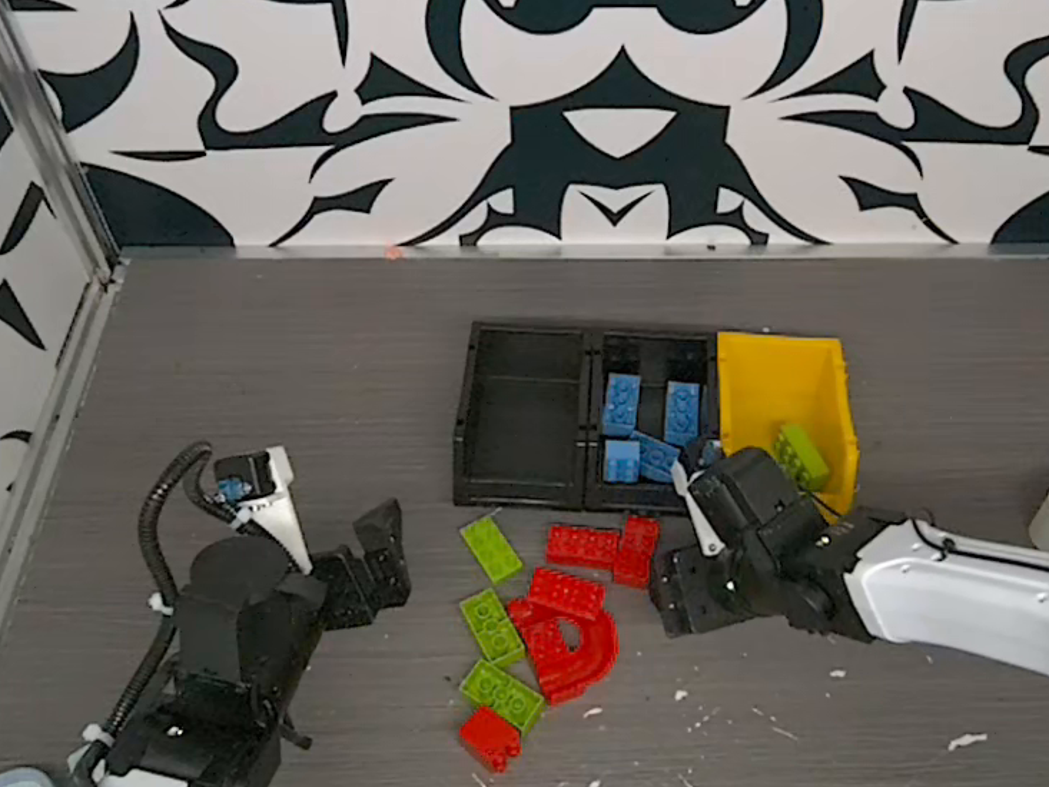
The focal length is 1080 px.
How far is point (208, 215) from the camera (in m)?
1.246
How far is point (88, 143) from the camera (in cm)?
116.1
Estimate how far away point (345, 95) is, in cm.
112.4
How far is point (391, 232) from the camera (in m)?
1.267
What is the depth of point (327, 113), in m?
1.143
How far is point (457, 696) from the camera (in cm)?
90.1
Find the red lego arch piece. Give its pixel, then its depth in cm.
(571, 638), 94.1 cm
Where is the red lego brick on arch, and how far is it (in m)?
(567, 591), 0.933 m
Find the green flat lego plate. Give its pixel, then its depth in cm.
(484, 538), 100.2 cm
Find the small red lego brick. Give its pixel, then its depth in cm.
(490, 737), 87.8 cm
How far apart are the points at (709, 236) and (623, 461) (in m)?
0.388
